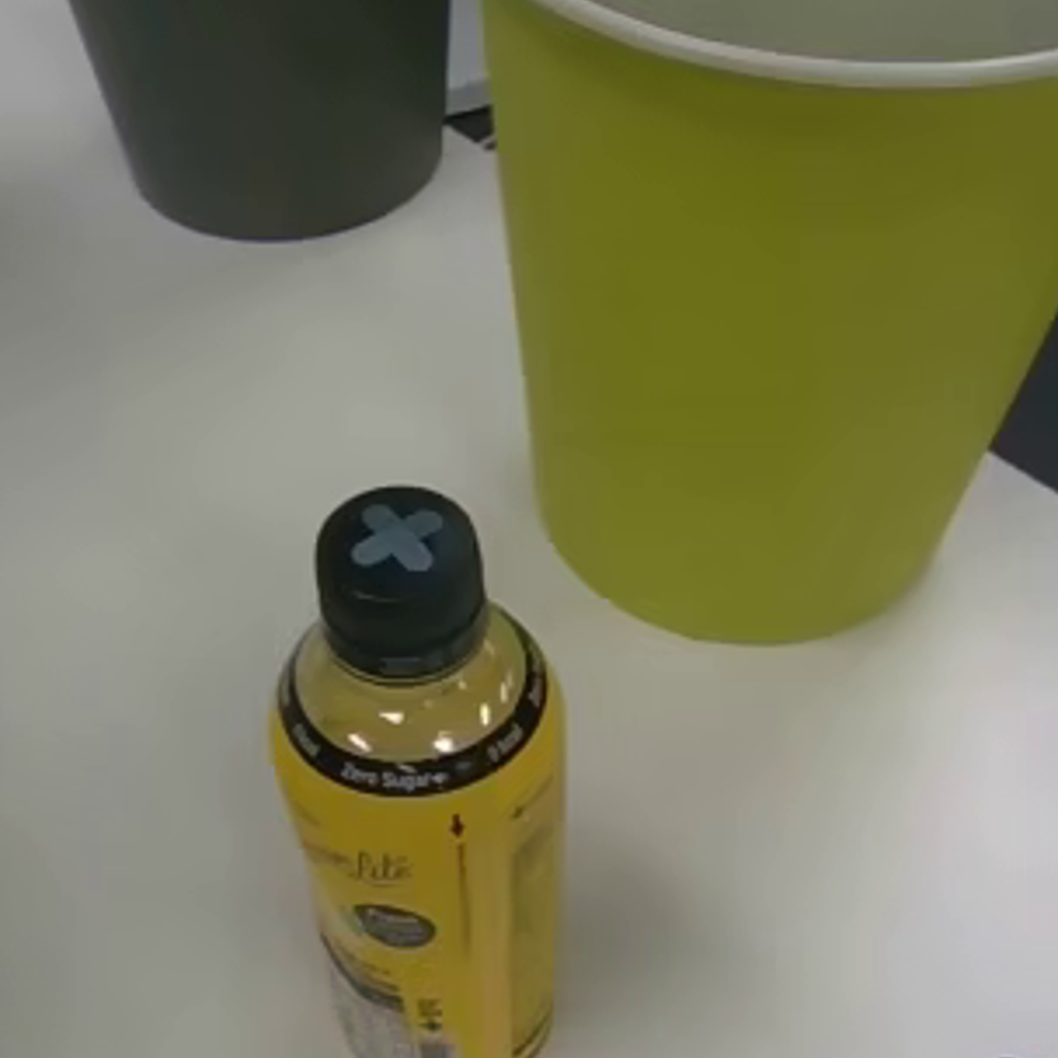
The real width of the black cap at (391, 582) is roughly 2.9 centimetres.
